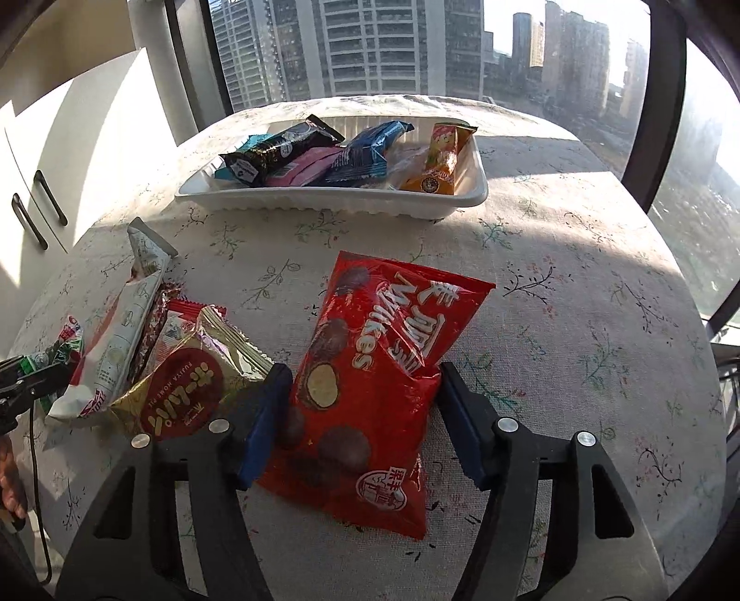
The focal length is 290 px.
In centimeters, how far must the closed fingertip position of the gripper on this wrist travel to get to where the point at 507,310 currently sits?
8.7

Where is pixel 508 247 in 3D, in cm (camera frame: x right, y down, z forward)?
(10.0, -3.6, 17.8)

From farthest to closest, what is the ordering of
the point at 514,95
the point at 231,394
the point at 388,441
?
1. the point at 514,95
2. the point at 231,394
3. the point at 388,441

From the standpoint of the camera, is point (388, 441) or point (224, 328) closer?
point (388, 441)

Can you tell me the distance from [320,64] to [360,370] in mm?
695

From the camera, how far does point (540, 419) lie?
107 millimetres

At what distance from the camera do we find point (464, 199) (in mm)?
162

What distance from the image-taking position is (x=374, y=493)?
7.9cm

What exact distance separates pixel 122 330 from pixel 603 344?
11.06 inches

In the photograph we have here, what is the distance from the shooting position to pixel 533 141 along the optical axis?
12.53 inches

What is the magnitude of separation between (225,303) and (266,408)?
10.5cm

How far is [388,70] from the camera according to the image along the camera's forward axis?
18.83 inches

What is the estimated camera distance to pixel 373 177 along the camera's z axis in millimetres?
211

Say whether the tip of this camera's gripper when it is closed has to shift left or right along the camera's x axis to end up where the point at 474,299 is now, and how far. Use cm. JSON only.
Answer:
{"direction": "right", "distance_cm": 4.2}

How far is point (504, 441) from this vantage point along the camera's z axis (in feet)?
0.218

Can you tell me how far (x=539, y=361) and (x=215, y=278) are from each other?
20.6cm

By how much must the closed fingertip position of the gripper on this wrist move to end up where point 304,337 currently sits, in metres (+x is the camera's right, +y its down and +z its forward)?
(-0.032, -0.017, 0.017)

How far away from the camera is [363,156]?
0.711 ft

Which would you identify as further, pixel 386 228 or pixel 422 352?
pixel 386 228

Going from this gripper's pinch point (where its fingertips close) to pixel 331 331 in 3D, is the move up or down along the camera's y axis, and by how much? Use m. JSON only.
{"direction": "up", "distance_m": 0.025}

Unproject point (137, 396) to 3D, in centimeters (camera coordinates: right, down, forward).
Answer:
(-10.3, 4.4, 9.5)

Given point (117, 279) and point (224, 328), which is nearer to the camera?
point (224, 328)

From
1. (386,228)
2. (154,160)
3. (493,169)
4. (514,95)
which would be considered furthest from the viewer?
(154,160)

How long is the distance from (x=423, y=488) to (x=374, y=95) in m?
0.693

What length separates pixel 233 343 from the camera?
0.421 ft

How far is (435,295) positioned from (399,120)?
0.280m

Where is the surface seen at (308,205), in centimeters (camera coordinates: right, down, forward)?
(-4.1, -7.2, 20.9)
